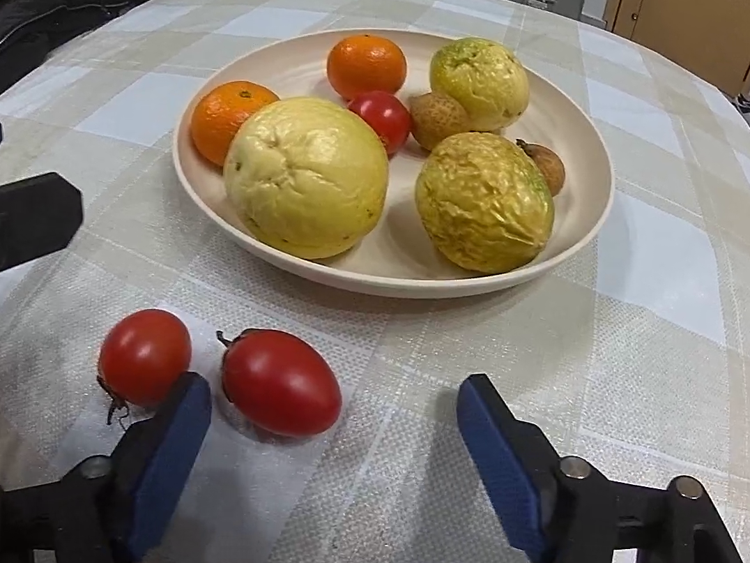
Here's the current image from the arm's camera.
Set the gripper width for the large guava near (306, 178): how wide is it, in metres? Best guess: 0.05 m.
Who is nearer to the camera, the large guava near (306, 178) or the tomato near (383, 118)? The large guava is in front.
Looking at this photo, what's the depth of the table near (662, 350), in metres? Approximately 0.13 m.
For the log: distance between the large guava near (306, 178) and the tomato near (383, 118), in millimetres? Around 75 mm.
